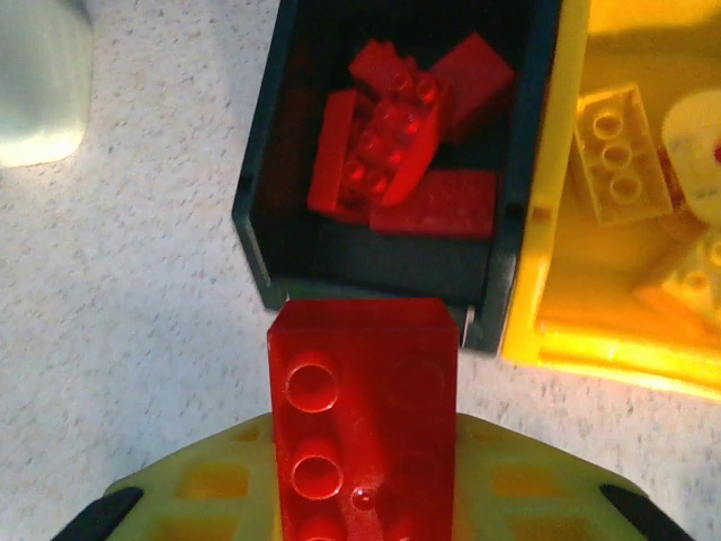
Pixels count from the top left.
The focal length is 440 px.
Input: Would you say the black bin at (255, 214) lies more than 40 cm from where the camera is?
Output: Nope.
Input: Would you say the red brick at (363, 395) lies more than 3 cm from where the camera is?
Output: Yep.
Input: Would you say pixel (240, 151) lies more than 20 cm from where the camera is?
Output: Yep.
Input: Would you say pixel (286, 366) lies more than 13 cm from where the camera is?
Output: Nope.
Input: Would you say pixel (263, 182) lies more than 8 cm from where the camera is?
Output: Yep.
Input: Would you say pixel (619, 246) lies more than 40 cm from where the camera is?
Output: Nope.
